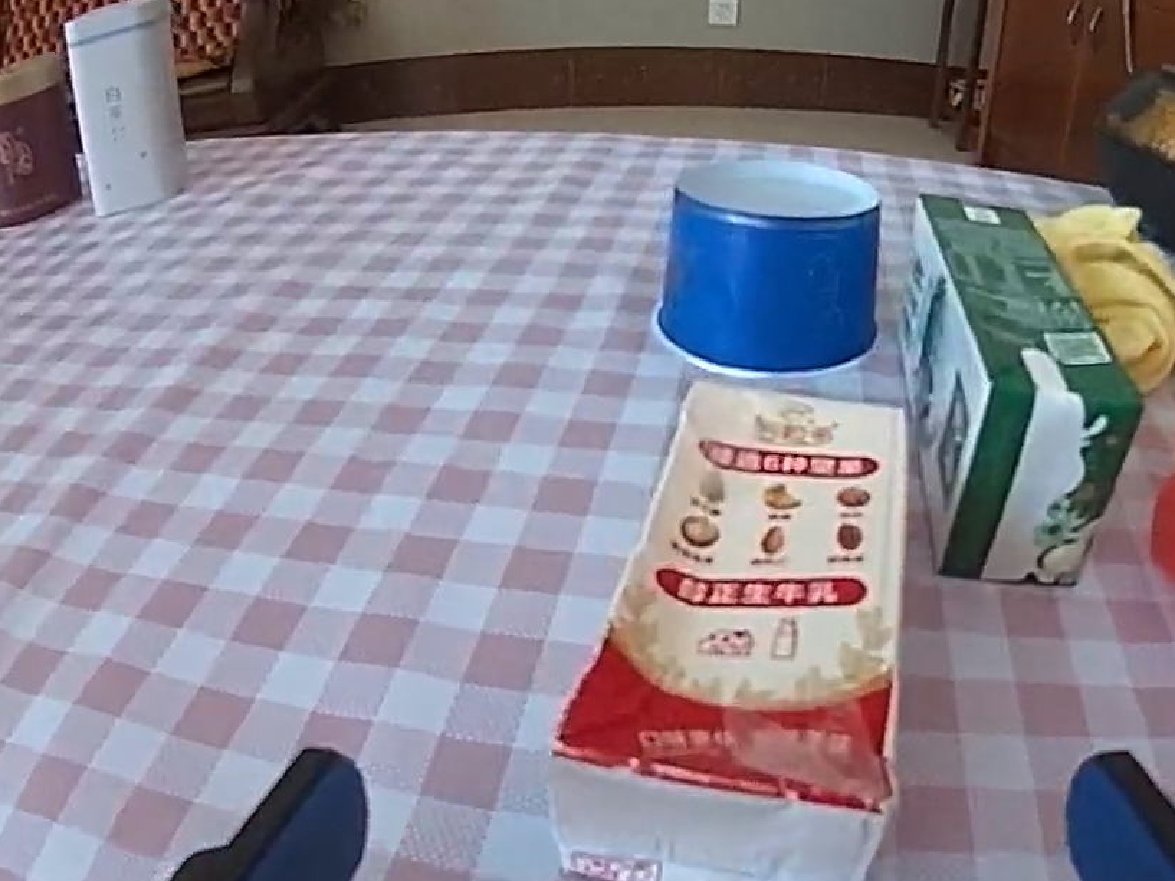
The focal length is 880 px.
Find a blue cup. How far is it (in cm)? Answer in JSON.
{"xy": [770, 280], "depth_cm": 26.5}
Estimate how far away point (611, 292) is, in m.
0.325
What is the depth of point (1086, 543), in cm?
19.5
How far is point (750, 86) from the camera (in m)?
2.440
